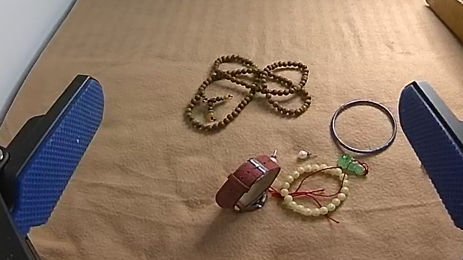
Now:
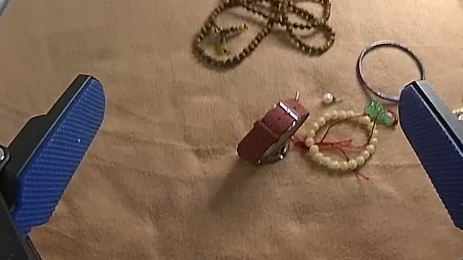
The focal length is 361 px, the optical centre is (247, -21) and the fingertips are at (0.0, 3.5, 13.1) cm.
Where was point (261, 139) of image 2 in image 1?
[235, 188]
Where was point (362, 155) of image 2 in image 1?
[333, 203]
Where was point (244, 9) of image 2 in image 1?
[229, 80]
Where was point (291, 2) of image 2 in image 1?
[271, 72]
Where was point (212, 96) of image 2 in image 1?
[200, 156]
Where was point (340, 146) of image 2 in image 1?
[313, 195]
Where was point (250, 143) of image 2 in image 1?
[226, 192]
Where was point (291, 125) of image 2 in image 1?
[260, 176]
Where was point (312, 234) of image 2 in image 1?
out of view
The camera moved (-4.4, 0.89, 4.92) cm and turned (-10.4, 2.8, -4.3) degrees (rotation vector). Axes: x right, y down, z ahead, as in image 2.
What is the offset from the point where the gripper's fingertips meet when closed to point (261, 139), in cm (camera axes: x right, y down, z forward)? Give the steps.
In image 1: (235, 188)
Lens distortion: too large to triangulate
Depth ≈ 22.9 cm
Right of the camera ≈ 0.9 cm
Down from the camera ≈ 10.9 cm
From the fingertips = (right, down, depth) − fingertips = (0.9, 10.9, 22.9) − (0.0, 3.5, 13.1) = (0.9, 7.4, 9.8) cm
Is that point where the fingertips would close? no
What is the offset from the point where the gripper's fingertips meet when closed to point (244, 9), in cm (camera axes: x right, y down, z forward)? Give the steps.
In image 1: (229, 80)
Lens distortion: small
Corrected for the turn = (229, 80) rotated by (10.4, -2.8, 4.3) degrees = (207, 10)
Disparity in x = 207 − 244 = -37 px
Pixels from centre = 207 − 247 = -40 px
Depth = (focal length × move right − pixels from centre × move ahead) / disparity = (361 × (-4.4) − (-40) × 4.92) / (-37) = (-1588.4 − (-196.8)) / (-37) = -1391.6 / (-37) = 37.6 cm
Right of the camera = (x − centre x) × depth / focal length = (244 − 247) × 37.6 / 361 = -0.3 cm
Down from the camera = (y − centre y) × depth / focal length = (9 − (-21)) × 37.6 / 361 = 3.1 cm
From the fingertips = (right, down, depth) − fingertips = (-0.3, 3.1, 37.6) − (0.0, 3.5, 13.1) = (-0.3, -0.4, 24.5) cm
Is that point where the fingertips would close? no
